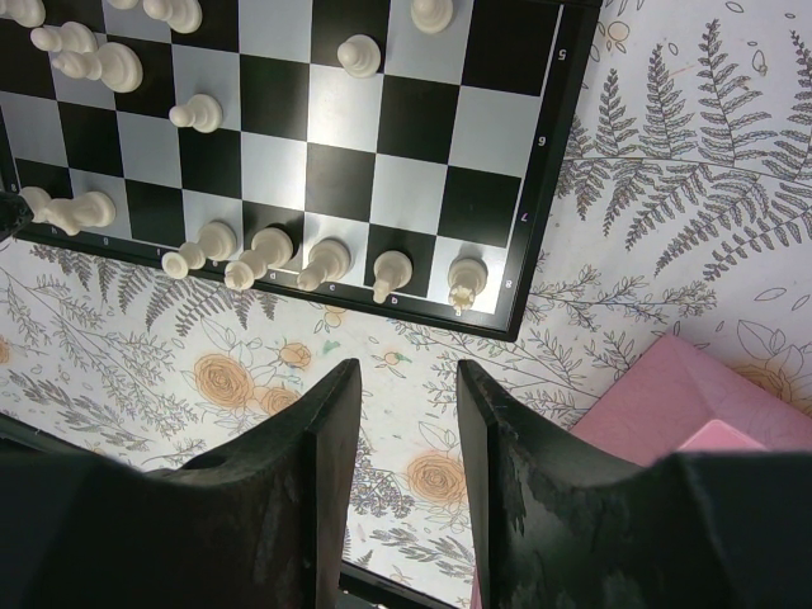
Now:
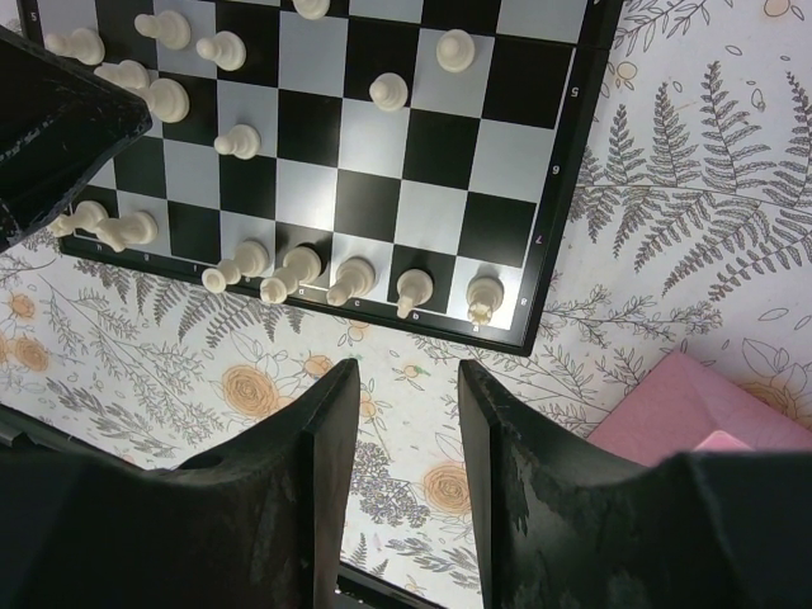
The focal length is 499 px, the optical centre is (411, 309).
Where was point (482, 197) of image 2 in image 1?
[463, 172]
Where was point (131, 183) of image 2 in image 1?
[84, 160]
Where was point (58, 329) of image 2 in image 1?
[18, 318]
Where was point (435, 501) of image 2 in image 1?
[420, 491]
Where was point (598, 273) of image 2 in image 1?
[587, 252]
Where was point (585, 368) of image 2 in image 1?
[573, 353]
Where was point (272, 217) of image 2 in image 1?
[238, 196]
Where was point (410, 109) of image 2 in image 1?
[383, 76]
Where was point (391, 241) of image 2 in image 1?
[366, 221]
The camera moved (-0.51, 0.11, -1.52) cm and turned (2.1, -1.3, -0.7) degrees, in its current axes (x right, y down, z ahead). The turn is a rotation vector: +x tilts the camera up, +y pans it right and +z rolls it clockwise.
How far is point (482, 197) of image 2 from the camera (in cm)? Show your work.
Same point in image 1: (463, 172)
Lens distortion: small
With the camera's turn undone = (463, 172) rotated by (-2.1, 1.3, 0.7) degrees = (475, 192)
Parallax in x = 475 - 482 = -7 px, too small to triangulate
Depth by eye ≈ 22.8 cm
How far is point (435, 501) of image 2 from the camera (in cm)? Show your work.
Same point in image 1: (420, 491)
Lens distortion: small
With the camera's turn undone = (420, 491) rotated by (-2.1, 1.3, 0.7) degrees = (429, 512)
Parallax in y = 512 - 501 = 11 px
Pixels from centre = 512 - 309 = 203 px
Depth = (focal length · move down - pixels from centre · move ahead) / parallax = (499 · 0.11 - 203 · (-1.52)) / 11 = (54.89 - (-308.56)) / 11 = 363.45 / 11 = 33.0 cm
